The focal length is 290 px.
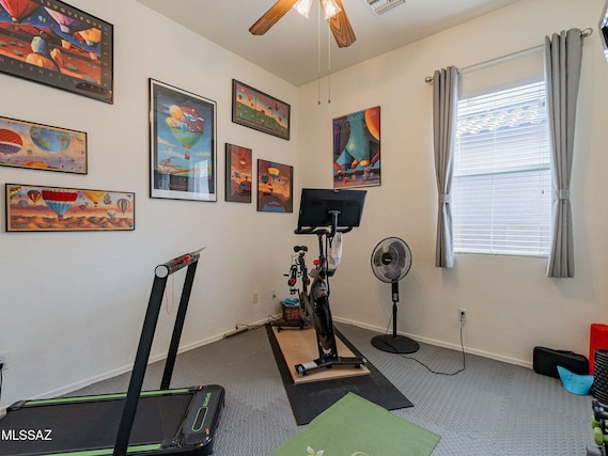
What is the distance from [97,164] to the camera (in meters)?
2.30

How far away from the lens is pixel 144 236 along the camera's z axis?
260 centimetres

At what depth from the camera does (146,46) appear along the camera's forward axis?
8.49ft

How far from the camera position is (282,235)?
155 inches

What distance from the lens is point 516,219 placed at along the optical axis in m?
2.64

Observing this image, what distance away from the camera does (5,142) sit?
1.90 metres

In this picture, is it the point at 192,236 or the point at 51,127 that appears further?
the point at 192,236

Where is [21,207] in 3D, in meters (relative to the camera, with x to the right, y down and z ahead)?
(-1.91, -0.14, 1.96)

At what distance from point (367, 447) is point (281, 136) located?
11.1 ft

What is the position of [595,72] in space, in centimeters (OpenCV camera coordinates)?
(222, -119, 227)

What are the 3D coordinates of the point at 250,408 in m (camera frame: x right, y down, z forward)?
(-0.37, 1.23, 1.99)

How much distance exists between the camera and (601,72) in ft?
7.40

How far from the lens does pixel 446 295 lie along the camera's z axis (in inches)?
117

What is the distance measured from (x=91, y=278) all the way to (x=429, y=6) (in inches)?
144

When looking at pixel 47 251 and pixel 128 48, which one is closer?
pixel 47 251

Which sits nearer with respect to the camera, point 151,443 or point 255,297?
point 151,443

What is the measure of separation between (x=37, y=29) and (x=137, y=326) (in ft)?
7.67

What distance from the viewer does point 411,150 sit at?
3177 millimetres

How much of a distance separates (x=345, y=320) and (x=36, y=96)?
3.61 meters

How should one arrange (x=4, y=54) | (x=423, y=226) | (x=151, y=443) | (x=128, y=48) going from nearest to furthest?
1. (x=151, y=443)
2. (x=4, y=54)
3. (x=128, y=48)
4. (x=423, y=226)

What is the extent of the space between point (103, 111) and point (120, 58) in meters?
0.50

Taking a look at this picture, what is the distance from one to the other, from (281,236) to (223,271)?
3.20ft

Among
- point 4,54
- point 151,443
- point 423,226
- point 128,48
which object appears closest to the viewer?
point 151,443
